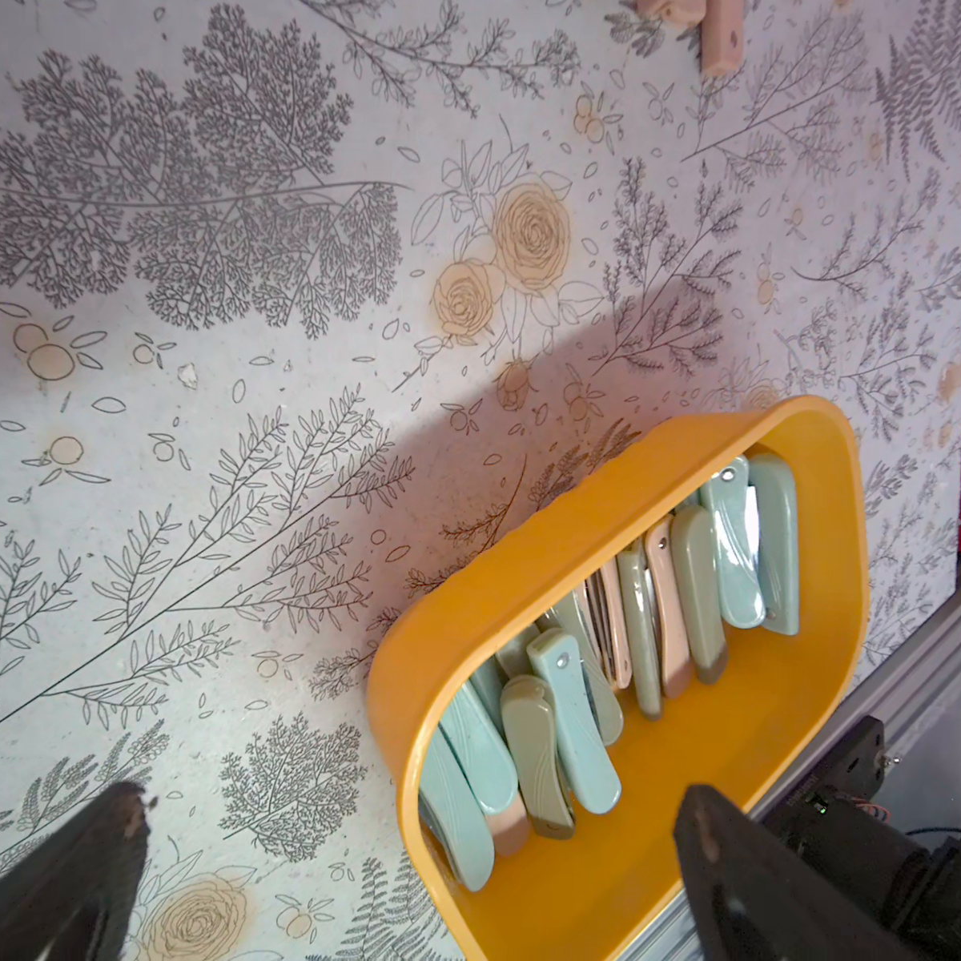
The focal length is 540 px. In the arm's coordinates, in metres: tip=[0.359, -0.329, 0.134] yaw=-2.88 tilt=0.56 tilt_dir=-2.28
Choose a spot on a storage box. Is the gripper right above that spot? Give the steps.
Storage box: pixel (568, 898)
Where the gripper would land: (275, 594)
Gap right in the image ≈ 0.115 m
Gap up in the image ≈ -0.142 m
Image right, in the arm's axes = (cos(yaw), sin(yaw)) = (cos(-2.88), sin(-2.88)) = (-0.966, -0.259)
Image up, in the arm's axes = (-sin(yaw), cos(yaw)) = (0.259, -0.966)
Move = gap right · image right + gap up · image up = 0.115 · (-0.966, -0.259) + (-0.142) · (0.259, -0.966) = (-0.148, 0.107) m
Goal = tip + move = (0.359, -0.329) + (-0.148, 0.107) = (0.211, -0.222) m
Length of the move = √((-0.148)² + 0.107²) = 0.183 m
Lined up (within 0.02 m)? 0.183 ≥ 0.02, so no
